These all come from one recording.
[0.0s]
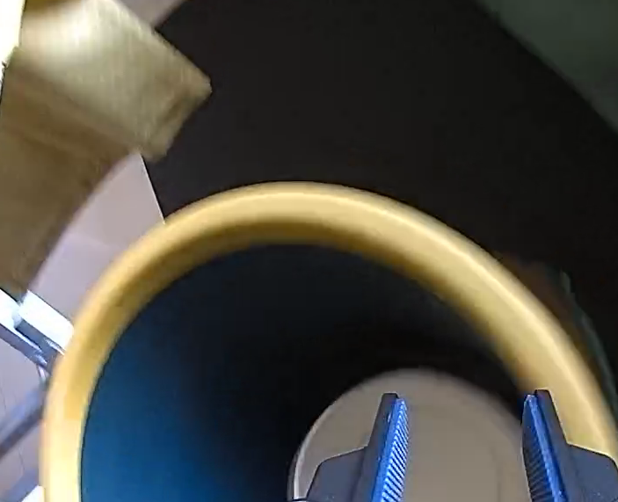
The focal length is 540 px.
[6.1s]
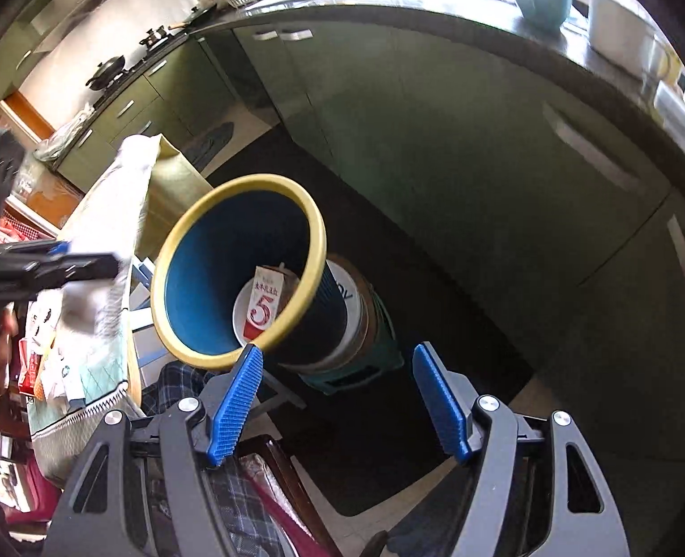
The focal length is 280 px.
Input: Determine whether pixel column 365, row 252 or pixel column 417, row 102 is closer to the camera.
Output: pixel column 417, row 102
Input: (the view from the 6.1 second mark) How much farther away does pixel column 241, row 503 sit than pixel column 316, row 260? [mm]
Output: 56 mm
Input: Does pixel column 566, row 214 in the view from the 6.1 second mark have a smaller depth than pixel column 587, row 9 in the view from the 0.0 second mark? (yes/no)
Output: yes
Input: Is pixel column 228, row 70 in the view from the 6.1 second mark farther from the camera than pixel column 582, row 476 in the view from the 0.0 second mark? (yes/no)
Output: yes
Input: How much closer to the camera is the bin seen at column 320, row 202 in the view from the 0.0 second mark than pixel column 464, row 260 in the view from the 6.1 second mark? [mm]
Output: 486 mm
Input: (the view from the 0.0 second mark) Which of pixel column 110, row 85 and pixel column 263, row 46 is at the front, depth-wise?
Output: pixel column 110, row 85
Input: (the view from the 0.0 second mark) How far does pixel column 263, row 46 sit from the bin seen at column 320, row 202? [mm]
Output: 1071 mm
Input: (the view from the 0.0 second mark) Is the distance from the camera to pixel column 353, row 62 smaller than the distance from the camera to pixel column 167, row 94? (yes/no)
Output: no
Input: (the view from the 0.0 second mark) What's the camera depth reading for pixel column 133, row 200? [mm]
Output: 1231 mm
